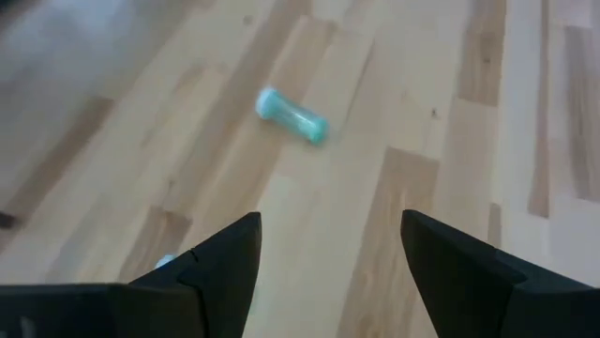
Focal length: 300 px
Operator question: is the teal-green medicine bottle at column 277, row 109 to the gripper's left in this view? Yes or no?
yes

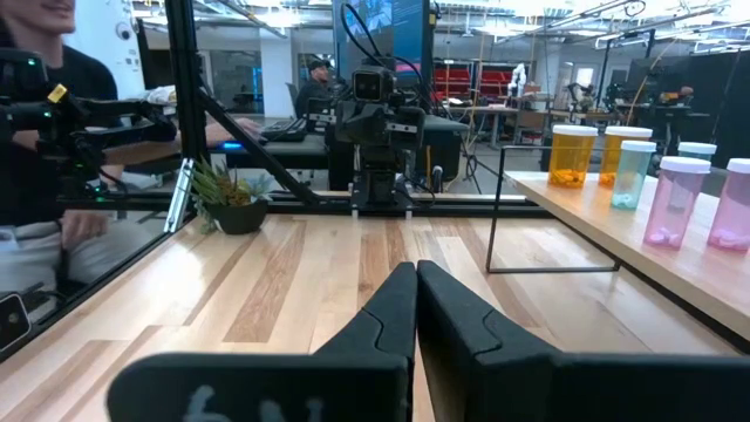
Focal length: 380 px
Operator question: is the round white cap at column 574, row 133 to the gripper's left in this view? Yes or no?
no

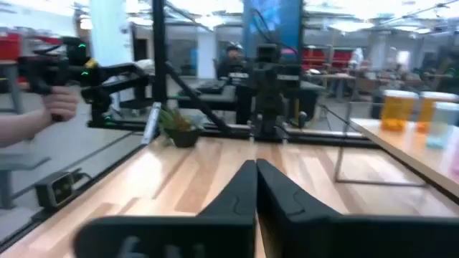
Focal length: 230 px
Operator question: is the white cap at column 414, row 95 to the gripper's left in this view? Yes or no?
no

